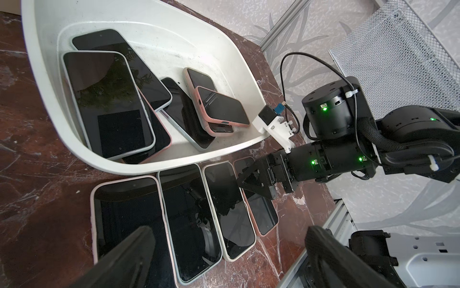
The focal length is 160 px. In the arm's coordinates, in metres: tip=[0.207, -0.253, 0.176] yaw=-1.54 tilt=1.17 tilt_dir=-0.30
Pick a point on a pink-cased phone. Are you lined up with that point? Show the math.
Pink-cased phone: at (251, 214)
Spot straight below the gripper: (152, 246)
Gap right in the image ≈ 0.176 m
Gap up in the image ≈ 0.056 m
Image right, in the arm's axes = (cos(yaw), sin(yaw)) = (cos(-1.54), sin(-1.54)) = (0.031, -1.000)
Image up, in the arm's axes = (-sin(yaw), cos(yaw)) = (1.000, 0.031)
Move = gap right * image right + gap up * image up = 0.176 * (0.031, -1.000) + 0.056 * (1.000, 0.031) = (0.061, -0.174) m
Goal = tip + move = (0.207, -0.253) + (0.061, -0.174) = (0.268, -0.427) m
Length of the move = sqrt(0.061^2 + (-0.174)^2) = 0.184 m
Lined up (within 0.02 m)? 0.184 >= 0.02, so no
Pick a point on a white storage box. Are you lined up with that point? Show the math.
White storage box: at (175, 41)
Spot straight below the gripper: (152, 246)
Gap right in the image ≈ -0.050 m (measured parallel to the ground, though from here the point appears right of the landing spot)
Gap up in the image ≈ 0.363 m
Image right, in the arm's axes = (cos(yaw), sin(yaw)) = (cos(-1.54), sin(-1.54)) = (0.031, -1.000)
Image up, in the arm's axes = (-sin(yaw), cos(yaw)) = (1.000, 0.031)
Move = gap right * image right + gap up * image up = -0.050 * (0.031, -1.000) + 0.363 * (1.000, 0.031) = (0.361, 0.061) m
Goal = tip + move = (0.207, -0.253) + (0.361, 0.061) = (0.568, -0.192) m
Length of the move = sqrt(0.361^2 + 0.061^2) = 0.366 m
Lined up (within 0.02 m)? 0.366 >= 0.02, so no
